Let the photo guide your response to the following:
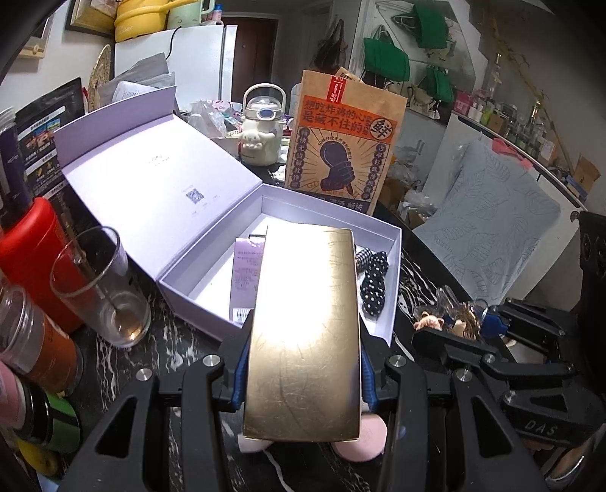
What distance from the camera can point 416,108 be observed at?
5.902 feet

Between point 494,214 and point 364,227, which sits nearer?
point 364,227

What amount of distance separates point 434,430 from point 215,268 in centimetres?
32.9

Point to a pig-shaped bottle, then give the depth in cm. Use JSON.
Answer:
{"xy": [261, 128], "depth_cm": 43.6}

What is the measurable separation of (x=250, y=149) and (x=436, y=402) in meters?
0.52

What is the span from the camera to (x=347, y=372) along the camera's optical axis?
0.08 metres

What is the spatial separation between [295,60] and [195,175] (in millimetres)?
3118

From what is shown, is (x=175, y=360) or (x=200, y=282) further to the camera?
(x=200, y=282)

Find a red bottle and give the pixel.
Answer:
(30, 257)

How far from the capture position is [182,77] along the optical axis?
621 millimetres

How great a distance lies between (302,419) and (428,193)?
1.89m

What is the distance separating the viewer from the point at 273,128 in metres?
0.45

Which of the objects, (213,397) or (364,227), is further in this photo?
(364,227)

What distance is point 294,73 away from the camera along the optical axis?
2340mm

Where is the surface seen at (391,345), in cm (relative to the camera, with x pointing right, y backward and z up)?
(10.4, -24.2, -10.4)

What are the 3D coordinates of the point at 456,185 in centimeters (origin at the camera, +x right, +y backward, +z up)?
(58.1, -70.8, 26.6)

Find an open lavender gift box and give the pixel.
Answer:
[394,242]

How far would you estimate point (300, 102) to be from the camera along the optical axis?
25.8cm

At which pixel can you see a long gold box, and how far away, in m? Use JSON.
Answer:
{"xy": [303, 333], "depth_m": 0.088}

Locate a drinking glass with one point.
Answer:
(98, 287)

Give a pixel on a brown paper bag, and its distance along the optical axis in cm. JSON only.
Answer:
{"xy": [341, 151], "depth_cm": 31.1}

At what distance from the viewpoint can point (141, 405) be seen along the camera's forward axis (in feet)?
0.16

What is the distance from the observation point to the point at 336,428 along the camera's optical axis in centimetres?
6.9
